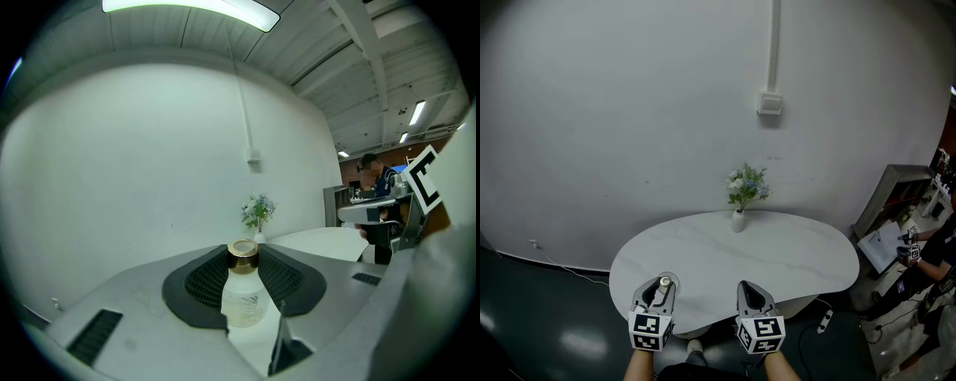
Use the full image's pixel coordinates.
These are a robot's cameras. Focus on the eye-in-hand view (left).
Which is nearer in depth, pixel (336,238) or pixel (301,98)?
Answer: pixel (336,238)
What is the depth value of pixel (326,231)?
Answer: 64.3 centimetres
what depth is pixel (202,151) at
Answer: 58.8 centimetres
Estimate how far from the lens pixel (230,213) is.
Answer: 62.5 centimetres
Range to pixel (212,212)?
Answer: 58.1 centimetres
